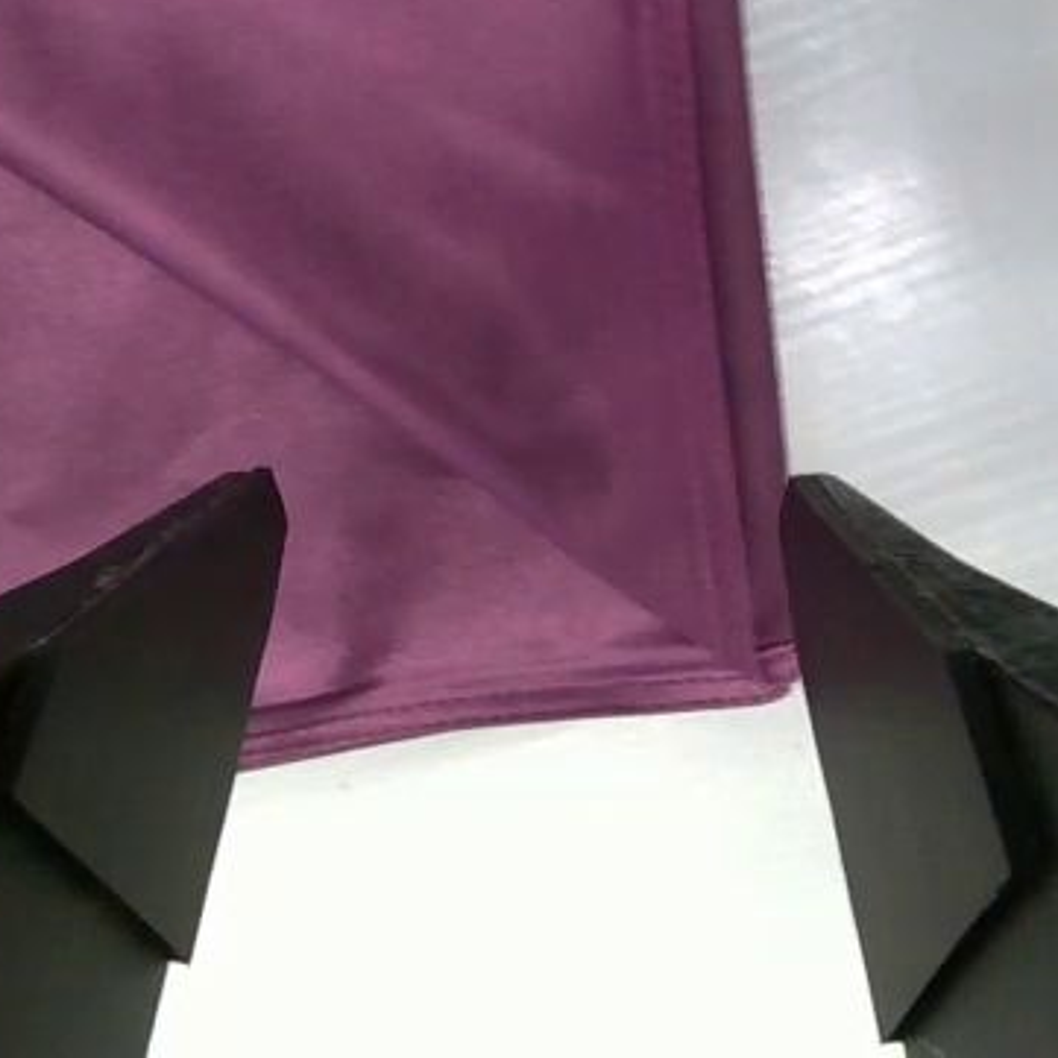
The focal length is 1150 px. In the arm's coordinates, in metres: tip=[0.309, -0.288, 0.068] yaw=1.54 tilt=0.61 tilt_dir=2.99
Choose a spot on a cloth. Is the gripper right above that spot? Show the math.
Cloth: pixel (186, 63)
Where the gripper would land: (514, 380)
Gap right in the image ≈ -0.051 m
Gap up in the image ≈ 0.053 m
Image right, in the arm's axes = (cos(yaw), sin(yaw)) = (cos(1.54), sin(1.54)) = (0.031, 1.000)
Image up, in the arm's axes = (-sin(yaw), cos(yaw)) = (-1.000, 0.031)
Move = gap right · image right + gap up · image up = -0.051 · (0.031, 1.000) + 0.053 · (-1.000, 0.031) = (-0.055, -0.049) m
New position = tip + move = (0.309, -0.288) + (-0.055, -0.049) = (0.254, -0.337) m
Length of the move = √((-0.055)² + (-0.049)²) = 0.074 m
Lined up (within 0.02 m)? 0.074 ≥ 0.02, so no
